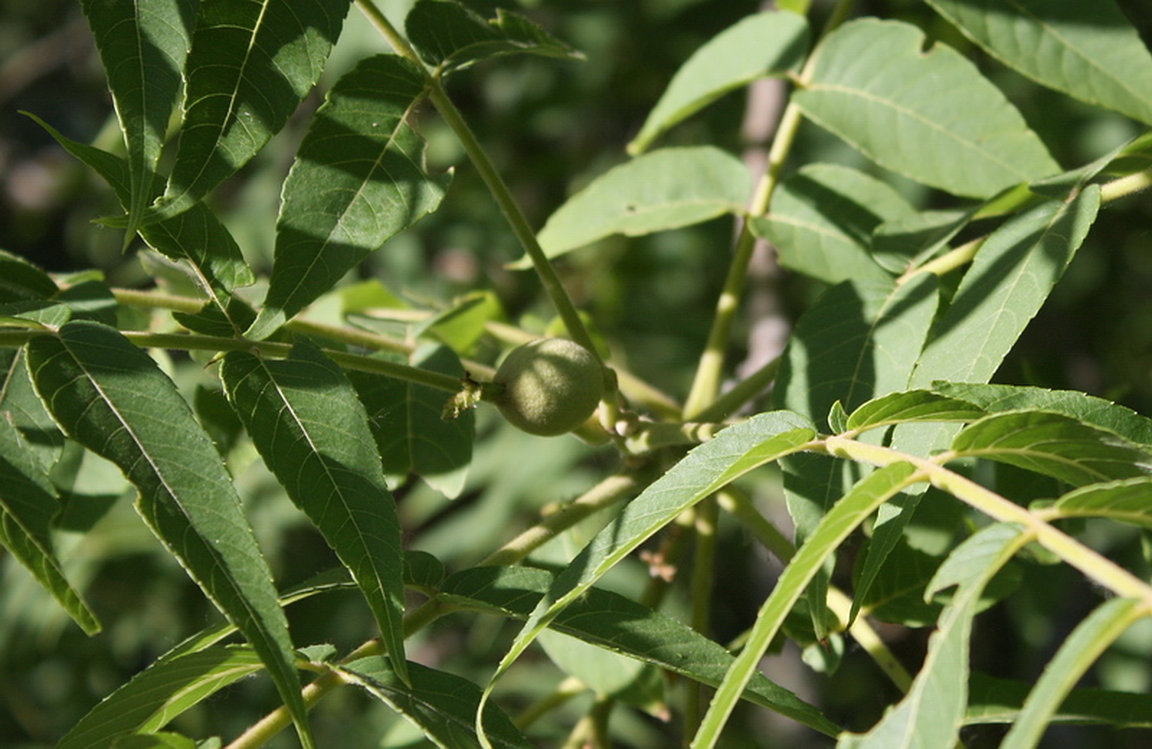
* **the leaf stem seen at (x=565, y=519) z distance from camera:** 39.4 centimetres.
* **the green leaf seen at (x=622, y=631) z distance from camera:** 33.1 centimetres.
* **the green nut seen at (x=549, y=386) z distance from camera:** 37.3 centimetres.
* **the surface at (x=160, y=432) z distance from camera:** 31.7 centimetres.
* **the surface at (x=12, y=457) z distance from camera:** 32.5 centimetres.
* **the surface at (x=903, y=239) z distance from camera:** 40.6 centimetres.
